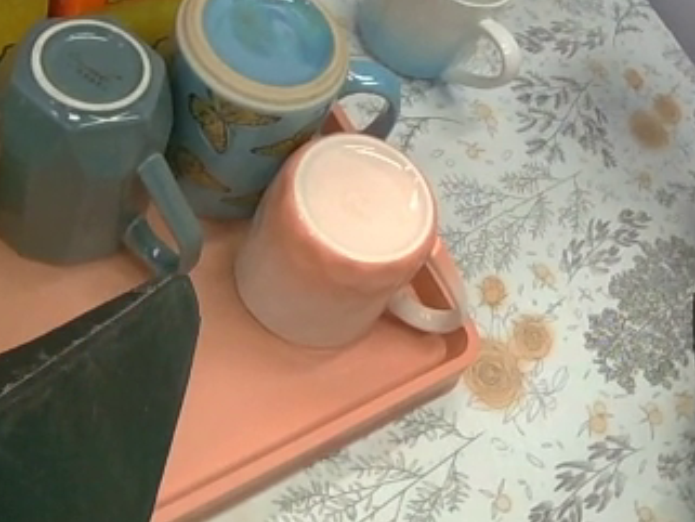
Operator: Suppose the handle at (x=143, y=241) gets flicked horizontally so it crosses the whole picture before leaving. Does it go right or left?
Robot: Right.
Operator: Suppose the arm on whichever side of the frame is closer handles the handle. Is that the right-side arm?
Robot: No.
